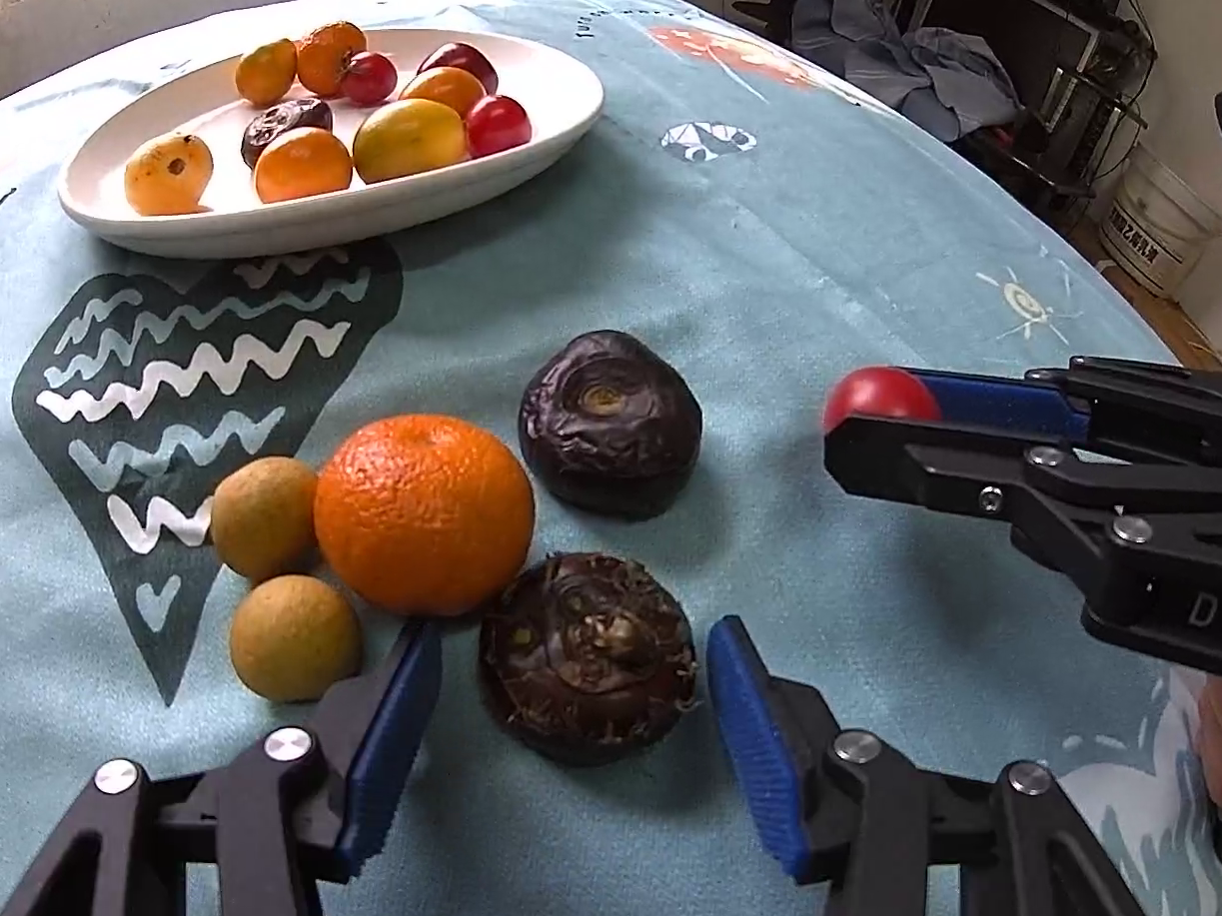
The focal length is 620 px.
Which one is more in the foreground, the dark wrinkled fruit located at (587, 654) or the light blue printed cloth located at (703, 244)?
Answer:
dark wrinkled fruit
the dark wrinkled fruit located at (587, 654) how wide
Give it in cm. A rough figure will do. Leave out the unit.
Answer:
4
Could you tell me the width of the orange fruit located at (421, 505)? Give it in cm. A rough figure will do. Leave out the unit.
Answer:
4
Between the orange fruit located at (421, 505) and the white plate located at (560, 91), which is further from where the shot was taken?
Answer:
white plate
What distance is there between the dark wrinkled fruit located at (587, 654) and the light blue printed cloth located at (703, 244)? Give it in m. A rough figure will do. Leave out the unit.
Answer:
0.16
